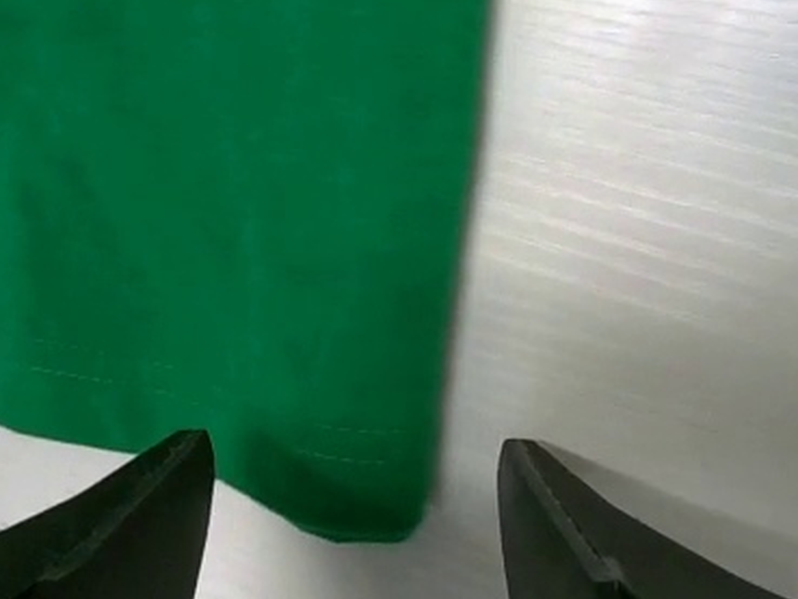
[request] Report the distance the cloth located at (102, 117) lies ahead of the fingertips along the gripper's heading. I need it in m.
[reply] 0.064 metres.
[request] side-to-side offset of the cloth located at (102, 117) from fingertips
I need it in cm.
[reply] Left 5.2 centimetres.
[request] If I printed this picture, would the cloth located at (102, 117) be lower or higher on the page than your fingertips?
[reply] Higher.
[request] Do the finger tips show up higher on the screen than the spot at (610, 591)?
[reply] Yes.
